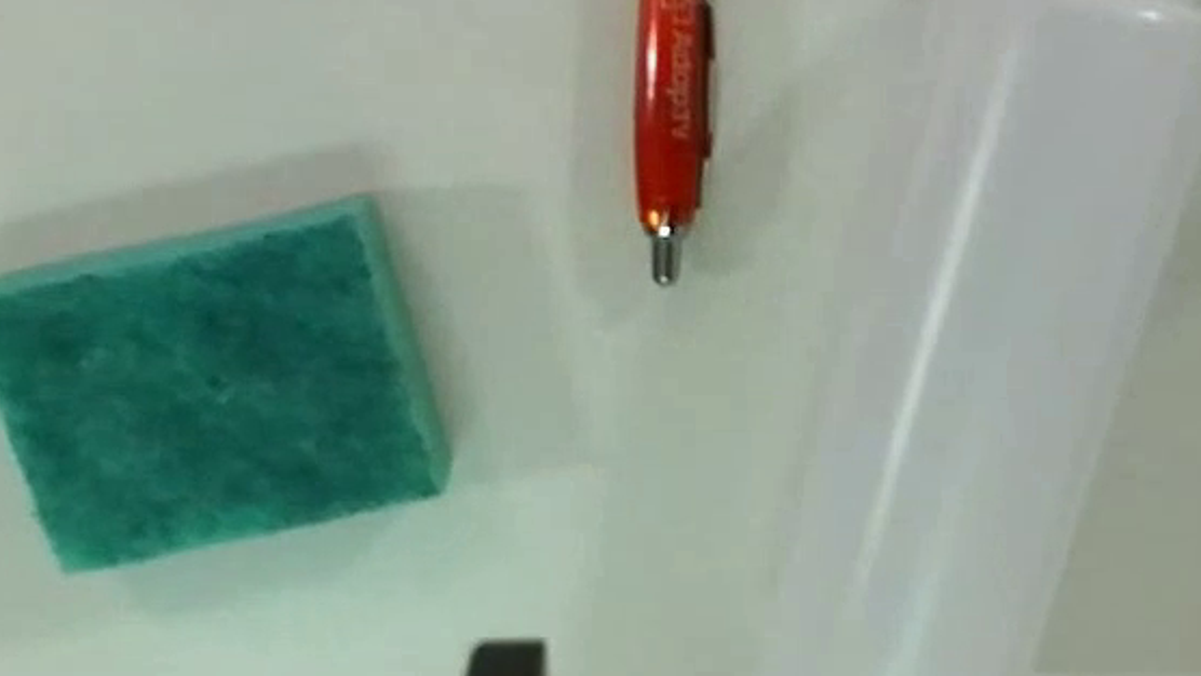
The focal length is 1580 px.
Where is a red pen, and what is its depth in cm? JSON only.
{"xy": [675, 55], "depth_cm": 29.5}
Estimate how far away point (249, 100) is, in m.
0.307
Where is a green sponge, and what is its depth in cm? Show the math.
Pixel: (204, 379)
Endpoints: (8, 431), (413, 343)
Apparent size = sqrt((413 - 8)**2 + (431 - 343)**2) = 414 px
True size ~ 8.0 cm
Depth = focal length * true size / apparent size = 1580 * 8.0 / 414 = 30.5 cm
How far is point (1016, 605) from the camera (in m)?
0.332
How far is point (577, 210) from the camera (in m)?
0.318
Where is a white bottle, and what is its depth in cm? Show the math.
Pixel: (1011, 232)
Endpoints: (846, 292), (1120, 379)
Apparent size = sqrt((1120 - 846)**2 + (379 - 292)**2) = 287 px
True size ~ 5.8 cm
Depth = focal length * true size / apparent size = 1580 * 5.8 / 287 = 31.9 cm
